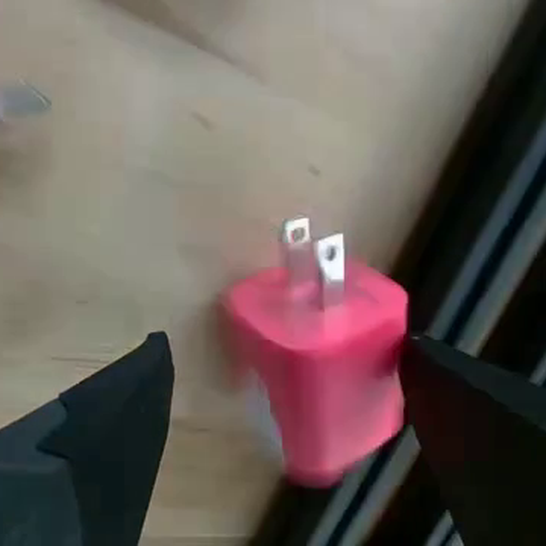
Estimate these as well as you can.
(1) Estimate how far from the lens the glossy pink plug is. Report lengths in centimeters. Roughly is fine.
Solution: 10 centimeters
